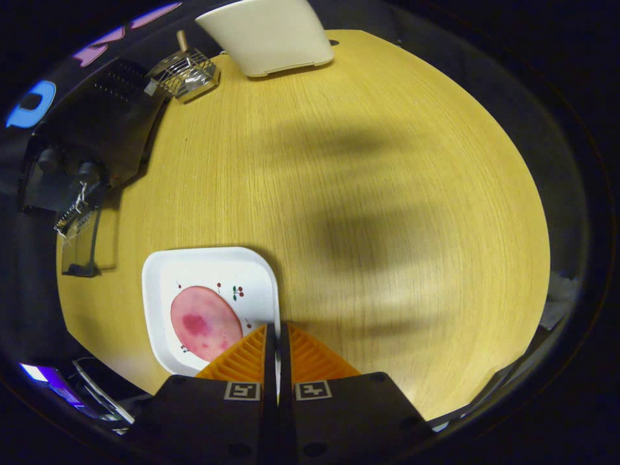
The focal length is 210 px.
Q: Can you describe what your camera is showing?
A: My gripper with orange fingers is over a light wooden table that holds a white tray with a pink oval item on it, with a cream container, a small wire basket and a black object farther away.
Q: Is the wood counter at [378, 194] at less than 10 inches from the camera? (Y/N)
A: Y
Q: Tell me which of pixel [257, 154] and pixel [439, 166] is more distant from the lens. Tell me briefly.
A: It's pixel [257, 154].
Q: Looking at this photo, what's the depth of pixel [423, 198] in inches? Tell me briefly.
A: It's about 5.7 inches away.
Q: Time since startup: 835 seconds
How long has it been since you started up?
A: 835 seconds
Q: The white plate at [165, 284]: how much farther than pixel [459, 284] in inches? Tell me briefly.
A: Looks like 1.9 inches.
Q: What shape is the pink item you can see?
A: Roughly oval
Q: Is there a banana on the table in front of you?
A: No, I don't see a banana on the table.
